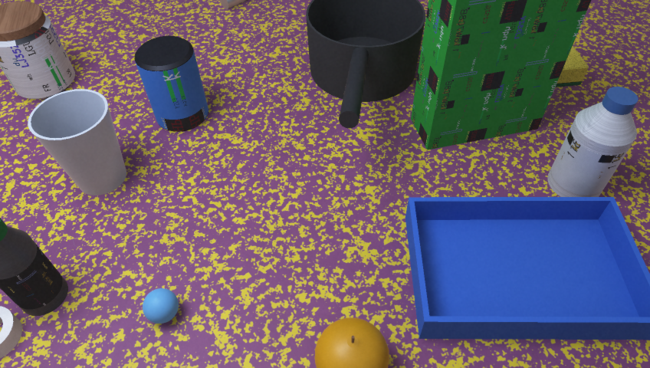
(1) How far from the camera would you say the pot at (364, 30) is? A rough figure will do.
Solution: 83 centimetres
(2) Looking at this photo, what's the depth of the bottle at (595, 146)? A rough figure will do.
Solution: 54 centimetres
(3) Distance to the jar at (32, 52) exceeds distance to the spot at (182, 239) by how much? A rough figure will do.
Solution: 11 centimetres
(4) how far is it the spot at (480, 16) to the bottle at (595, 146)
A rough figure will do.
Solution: 19 centimetres
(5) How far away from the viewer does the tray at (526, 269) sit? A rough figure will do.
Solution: 54 centimetres
